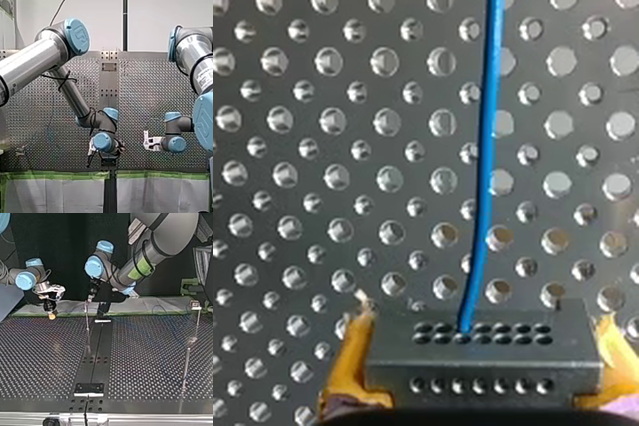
The 3D distance between the spot at pixel (441, 158) and the spot at pixel (306, 385) comes to 11.0 cm.
The spot at pixel (378, 126) sits 23.3 cm from the camera.
The real-world distance between the spot at pixel (568, 148) and the spot at pixel (590, 305) is approximately 5.7 cm.
From where the picture was taken, the spot at pixel (449, 277) is about 24.0 cm away.
Straight-line distance, the spot at pixel (378, 126) to the spot at pixel (449, 277): 6.0 cm.
